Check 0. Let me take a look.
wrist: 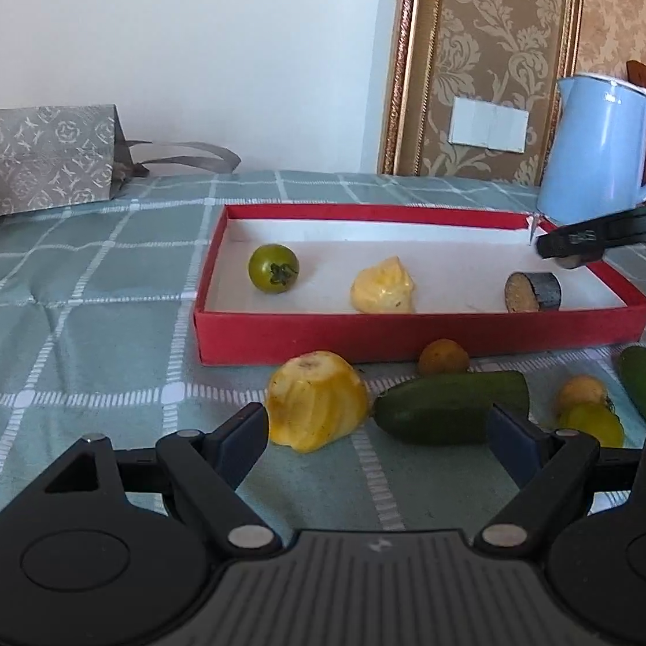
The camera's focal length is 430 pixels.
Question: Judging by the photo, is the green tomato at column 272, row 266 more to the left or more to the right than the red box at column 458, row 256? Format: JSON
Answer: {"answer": "left"}

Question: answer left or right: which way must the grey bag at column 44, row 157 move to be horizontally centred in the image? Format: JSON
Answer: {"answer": "right"}

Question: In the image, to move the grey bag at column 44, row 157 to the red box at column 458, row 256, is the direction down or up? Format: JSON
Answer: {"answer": "down"}

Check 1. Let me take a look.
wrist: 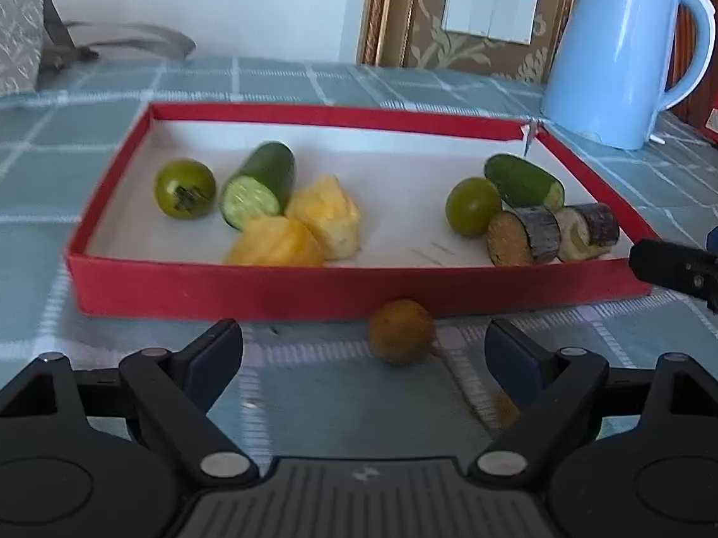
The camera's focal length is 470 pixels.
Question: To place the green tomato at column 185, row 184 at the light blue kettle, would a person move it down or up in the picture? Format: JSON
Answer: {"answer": "up"}

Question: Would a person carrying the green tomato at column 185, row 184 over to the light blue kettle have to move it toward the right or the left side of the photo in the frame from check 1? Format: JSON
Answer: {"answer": "right"}

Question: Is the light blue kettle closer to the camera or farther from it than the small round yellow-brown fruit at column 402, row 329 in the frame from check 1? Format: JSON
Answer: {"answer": "farther"}

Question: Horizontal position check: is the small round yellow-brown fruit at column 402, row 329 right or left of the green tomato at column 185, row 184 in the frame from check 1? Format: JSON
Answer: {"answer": "right"}

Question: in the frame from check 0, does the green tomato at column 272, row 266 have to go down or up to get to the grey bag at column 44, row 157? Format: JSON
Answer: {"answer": "up"}

